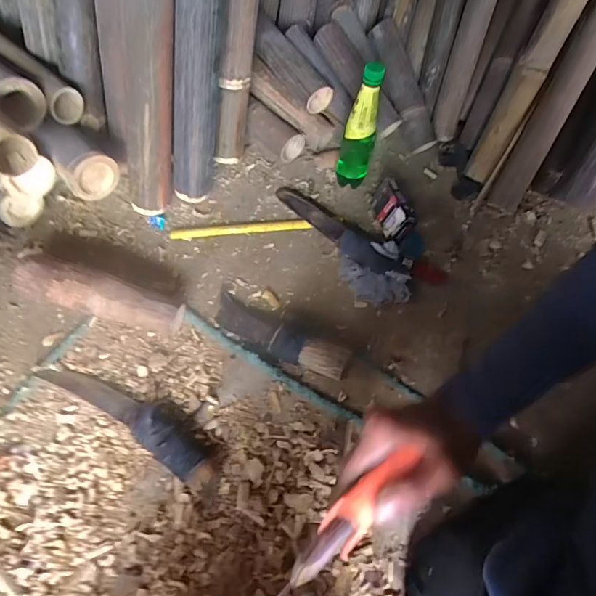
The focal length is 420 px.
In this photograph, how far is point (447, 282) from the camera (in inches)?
27.38

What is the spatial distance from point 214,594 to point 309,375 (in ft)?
0.916

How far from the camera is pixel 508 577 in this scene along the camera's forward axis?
204 mm

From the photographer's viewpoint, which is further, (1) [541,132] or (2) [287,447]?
(1) [541,132]

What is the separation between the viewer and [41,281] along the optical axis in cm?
59.5

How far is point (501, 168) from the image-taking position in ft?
2.535

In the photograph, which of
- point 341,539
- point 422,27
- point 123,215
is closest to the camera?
point 341,539

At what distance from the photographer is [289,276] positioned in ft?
2.267

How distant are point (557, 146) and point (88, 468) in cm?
91.7

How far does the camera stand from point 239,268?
0.699m

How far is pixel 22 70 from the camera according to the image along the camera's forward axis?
2.027 ft

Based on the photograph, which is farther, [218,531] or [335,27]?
[335,27]

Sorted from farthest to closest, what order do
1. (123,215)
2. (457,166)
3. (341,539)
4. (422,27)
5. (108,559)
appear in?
(422,27), (457,166), (123,215), (108,559), (341,539)

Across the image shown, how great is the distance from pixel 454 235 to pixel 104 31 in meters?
0.636

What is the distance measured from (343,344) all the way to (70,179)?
1.537 ft

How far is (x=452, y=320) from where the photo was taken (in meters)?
0.670

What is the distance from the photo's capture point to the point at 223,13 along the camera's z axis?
1.859ft

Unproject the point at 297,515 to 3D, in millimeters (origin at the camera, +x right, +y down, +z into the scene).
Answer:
(-1, 263, 518)

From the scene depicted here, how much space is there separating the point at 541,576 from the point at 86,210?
0.773m

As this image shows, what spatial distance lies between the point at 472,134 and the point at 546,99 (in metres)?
0.128

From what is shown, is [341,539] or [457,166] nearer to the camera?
[341,539]

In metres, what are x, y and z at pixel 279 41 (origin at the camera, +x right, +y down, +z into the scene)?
(-0.033, -0.467, 0.764)

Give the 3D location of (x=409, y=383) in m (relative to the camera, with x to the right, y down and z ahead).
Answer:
(0.161, 0.123, 0.616)
